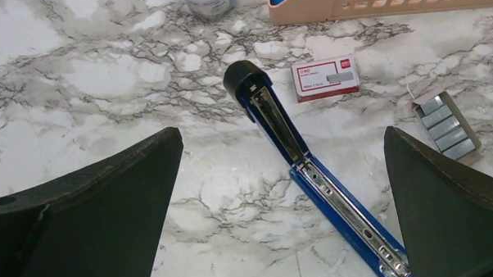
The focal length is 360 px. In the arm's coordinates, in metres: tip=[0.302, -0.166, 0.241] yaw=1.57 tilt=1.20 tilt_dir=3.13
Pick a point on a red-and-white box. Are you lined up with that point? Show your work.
Red-and-white box: at (325, 78)
Where the gripper would land if lowered straight down: (284, 179)
Offset right in the image ≈ 0.042 m
Offset up in the image ≈ 0.103 m
Image right, in the arm's axes = (cos(yaw), sin(yaw)) = (cos(1.57), sin(1.57)) = (0.001, 1.000)
Image up, in the arm's axes = (-sin(yaw), cos(yaw)) = (-1.000, 0.001)
Move = offset right * image right + offset up * image up = 0.042 * (0.001, 1.000) + 0.103 * (-1.000, 0.001) = (-0.103, 0.042) m
Target = tip + move = (0.302, -0.166) + (-0.103, 0.042) = (0.199, -0.124) m
Distance to move = sqrt((-0.103)^2 + 0.042^2) = 0.111 m
Lined up (within 0.02 m)? 0.111 >= 0.02, so no
